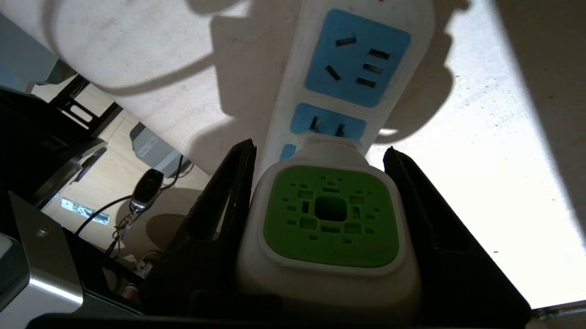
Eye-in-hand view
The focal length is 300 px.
Operator: From the camera, how far is the white power strip at (293,91), in centimetres? Just the number.
Robot: 13.3
Operator: From the camera, how far is the surface at (126,124), in centimetres? Just the number.
Robot: 108.4
Operator: From the camera, how far is the surface at (208,44), in centimetres? Just the number.
Robot: 15.4
Operator: From the camera, how far is the surface at (458,93), in centimetres? Just the number.
Robot: 14.7
